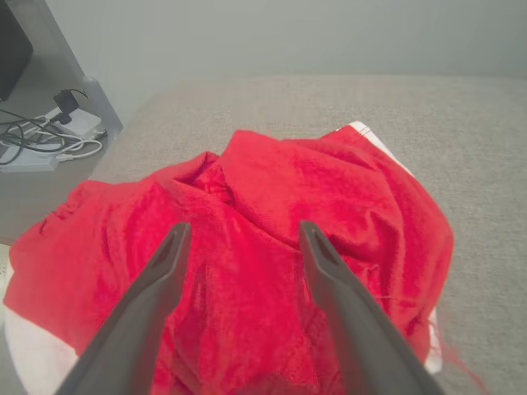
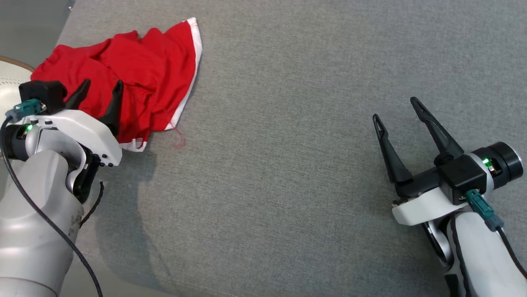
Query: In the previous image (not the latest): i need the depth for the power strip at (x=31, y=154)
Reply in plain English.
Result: The power strip at (x=31, y=154) lies at roughly 81.2 cm from the camera.
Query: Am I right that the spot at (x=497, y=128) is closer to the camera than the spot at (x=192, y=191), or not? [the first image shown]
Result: no
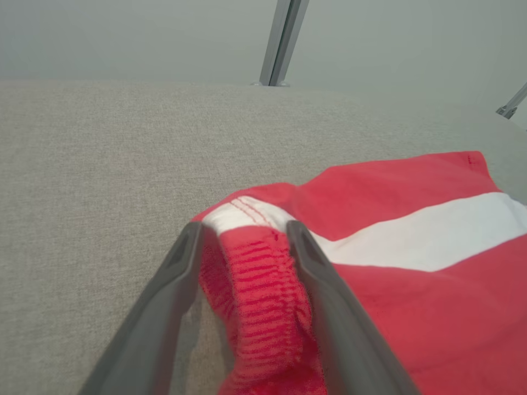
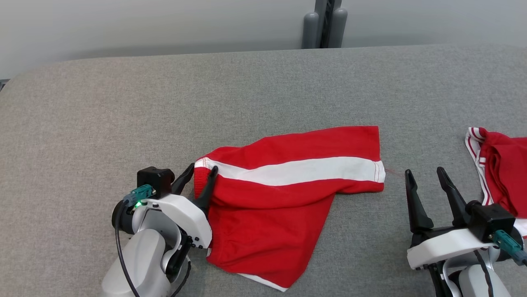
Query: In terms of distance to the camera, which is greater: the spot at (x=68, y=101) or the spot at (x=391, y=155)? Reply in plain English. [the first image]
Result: For the spot at (x=68, y=101) versus the spot at (x=391, y=155), the deeper object is the spot at (x=68, y=101).
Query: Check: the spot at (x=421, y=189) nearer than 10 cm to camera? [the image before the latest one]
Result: no
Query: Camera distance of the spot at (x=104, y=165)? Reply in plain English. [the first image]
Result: The picture puts the spot at (x=104, y=165) at a depth of 25.9 cm.
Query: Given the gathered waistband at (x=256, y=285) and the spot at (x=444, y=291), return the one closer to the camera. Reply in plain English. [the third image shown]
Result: Comparing how far the gathered waistband at (x=256, y=285) and the spot at (x=444, y=291) are from the camera, the nearer is the gathered waistband at (x=256, y=285).
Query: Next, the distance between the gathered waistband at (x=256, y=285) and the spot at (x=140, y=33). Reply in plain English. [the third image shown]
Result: A string stretched from the gathered waistband at (x=256, y=285) to the spot at (x=140, y=33) would measure 56.1 cm.
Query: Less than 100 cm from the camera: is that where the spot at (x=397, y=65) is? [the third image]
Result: yes
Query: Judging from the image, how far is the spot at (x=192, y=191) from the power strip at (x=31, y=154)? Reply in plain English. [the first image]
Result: Measured point to point, the spot at (x=192, y=191) and the power strip at (x=31, y=154) are 98.6 cm apart.
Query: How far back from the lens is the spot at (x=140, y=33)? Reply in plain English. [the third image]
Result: The camera sees the spot at (x=140, y=33) at a depth of 48.5 cm.
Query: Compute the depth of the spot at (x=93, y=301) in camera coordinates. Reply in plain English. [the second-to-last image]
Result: The depth of the spot at (x=93, y=301) is 11.9 cm.
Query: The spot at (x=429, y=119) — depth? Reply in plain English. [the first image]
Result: The z-distance from the camera to the spot at (x=429, y=119) is 23.8 cm.
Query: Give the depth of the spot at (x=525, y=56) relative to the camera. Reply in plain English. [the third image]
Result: Along the camera's viewing axis, the spot at (x=525, y=56) is 88.2 cm out.
